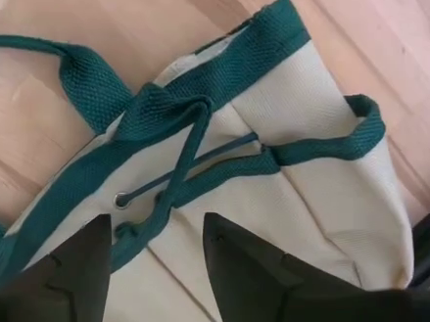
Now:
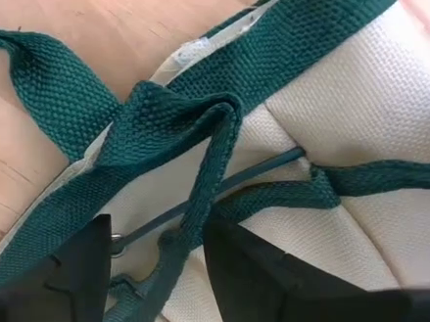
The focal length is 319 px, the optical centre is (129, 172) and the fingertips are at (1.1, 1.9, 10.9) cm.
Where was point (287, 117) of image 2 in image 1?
[245, 112]
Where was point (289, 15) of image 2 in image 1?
[246, 44]
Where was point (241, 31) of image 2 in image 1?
[217, 53]
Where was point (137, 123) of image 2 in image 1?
[143, 112]
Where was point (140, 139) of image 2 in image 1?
[145, 123]
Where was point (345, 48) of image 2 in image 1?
[280, 68]
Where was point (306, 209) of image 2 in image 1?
[258, 176]
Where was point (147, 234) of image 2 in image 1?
[145, 192]
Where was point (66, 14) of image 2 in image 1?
[98, 31]
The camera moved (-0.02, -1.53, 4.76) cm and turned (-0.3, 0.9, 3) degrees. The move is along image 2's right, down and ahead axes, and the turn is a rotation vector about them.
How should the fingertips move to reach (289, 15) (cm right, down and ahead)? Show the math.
In image 1: (246, 44)
Lens distortion: small
Without the rotation = (246, 44) rotated by (0.3, -0.9, -3) degrees = (234, 37)
Disparity in x = 234 - 289 = -55 px
Pixels from centre = 234 - 129 = 105 px
Depth = (focal length * move right - pixels from centre * move ahead) / disparity = (319 * (-0.02) - 105 * 4.76) / (-55) = (-6.38 - 499.8) / (-55) = -506.18 / (-55) = 9.2 cm
Right of the camera = (x - centre x) * depth / focal length = (289 - 129) * 9.2 / 319 = 4.6 cm
Down from the camera = (y - centre y) * depth / focal length = (15 - 172) * 9.2 / 319 = -4.5 cm
From the fingertips = (right, down, depth) - fingertips = (4.6, -4.5, 9.2) - (1.1, 1.9, 10.9) = (3.5, -6.4, -1.7) cm
Between the fingers? no
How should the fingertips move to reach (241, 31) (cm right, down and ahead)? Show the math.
In image 1: (217, 53)
Lens distortion: small
Without the rotation = (217, 53) rotated by (0.3, -0.9, -3) degrees = (205, 47)
Disparity in x = 205 - 241 = -36 px
Pixels from centre = 205 - 129 = 76 px
Depth = (focal length * move right - pixels from centre * move ahead) / disparity = (319 * (-0.02) - 76 * 4.76) / (-36) = (-6.38 - 361.76) / (-36) = -368.14 / (-36) = 10.2 cm
Right of the camera = (x - centre x) * depth / focal length = (241 - 129) * 10.2 / 319 = 3.6 cm
Down from the camera = (y - centre y) * depth / focal length = (31 - 172) * 10.2 / 319 = -4.5 cm
From the fingertips = (right, down, depth) - fingertips = (3.6, -4.5, 10.2) - (1.1, 1.9, 10.9) = (2.5, -6.4, -0.7) cm
Between the fingers? no
